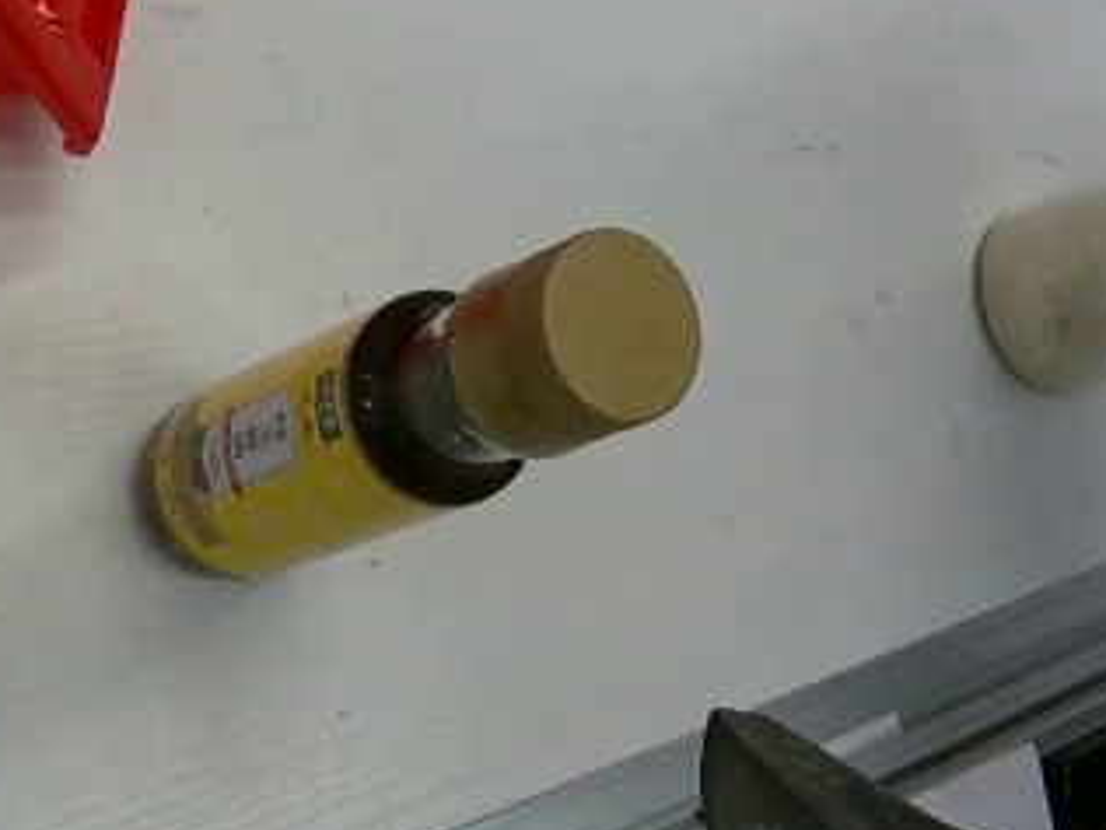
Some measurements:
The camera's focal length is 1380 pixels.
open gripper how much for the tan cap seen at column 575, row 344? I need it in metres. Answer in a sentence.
The tan cap seen at column 575, row 344 is approximately 0.035 m in width.

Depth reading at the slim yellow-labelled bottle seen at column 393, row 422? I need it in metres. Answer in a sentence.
The depth of the slim yellow-labelled bottle seen at column 393, row 422 is 0.220 m.

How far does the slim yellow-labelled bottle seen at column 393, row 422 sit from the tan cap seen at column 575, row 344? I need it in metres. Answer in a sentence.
The Euclidean distance from the tan cap seen at column 575, row 344 to the slim yellow-labelled bottle seen at column 393, row 422 measures 0.042 m.

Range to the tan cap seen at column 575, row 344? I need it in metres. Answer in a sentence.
In this image, the depth of the tan cap seen at column 575, row 344 is roughly 0.186 m.

